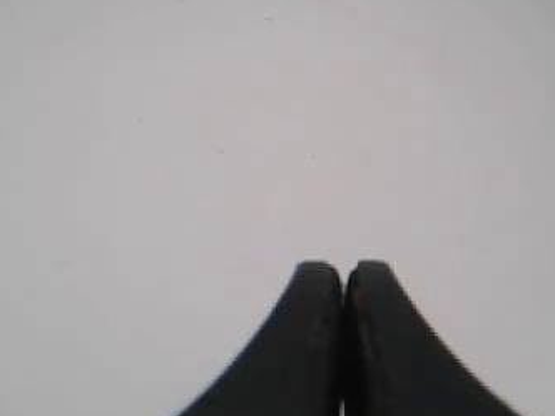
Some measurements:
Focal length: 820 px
Depth-wise, of point (147, 391) and point (497, 40), the nearer is point (147, 391).
The distance of point (29, 343) from point (126, 107) is about 20.0 centimetres.
The distance between the lens and point (365, 79) is 55.2 centimetres.
The direct distance between point (497, 40) and point (365, 79) works out to 11.6 centimetres.
In this photo, of point (29, 343) and point (126, 107), the one closer to the camera is point (29, 343).
